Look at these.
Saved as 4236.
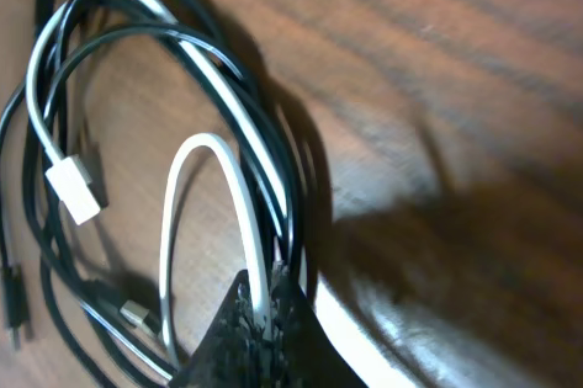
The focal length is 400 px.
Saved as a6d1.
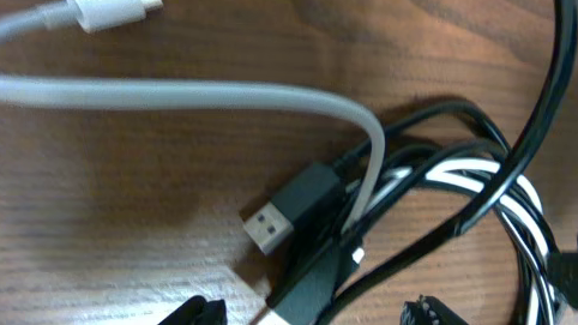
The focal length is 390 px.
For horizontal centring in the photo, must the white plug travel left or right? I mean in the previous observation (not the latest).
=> Right.
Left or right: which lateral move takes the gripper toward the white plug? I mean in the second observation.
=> Left.
